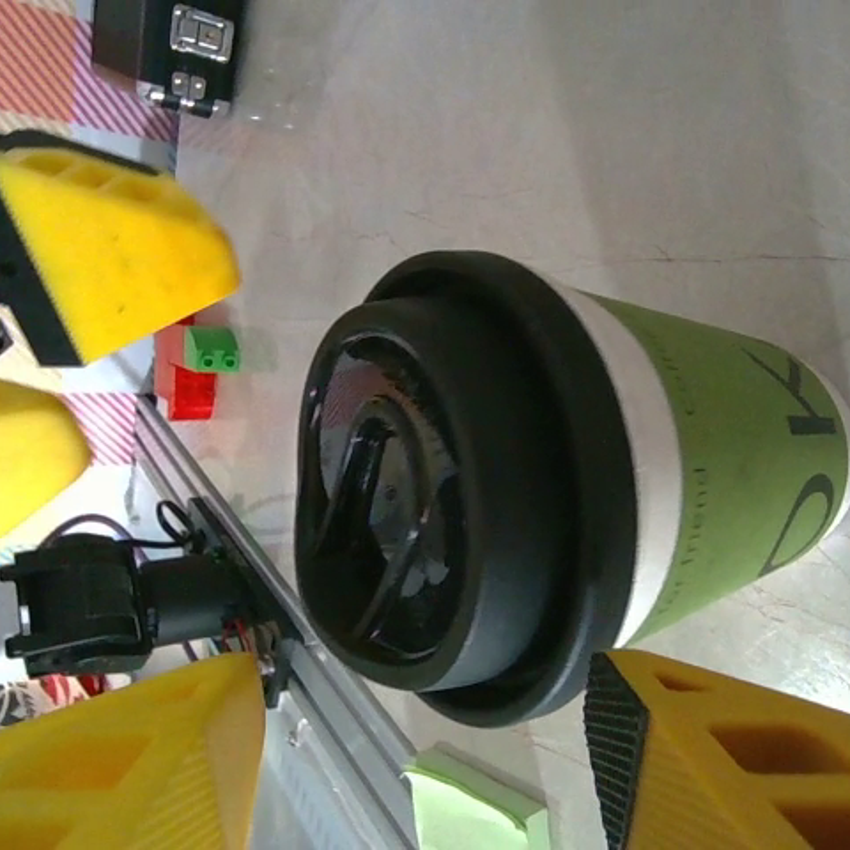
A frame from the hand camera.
The black lid @ <468, 496>: how do the jaws need to move on all three axes to get there?
=> Right by 0.6 cm / up by 1.9 cm / forward by 1.8 cm
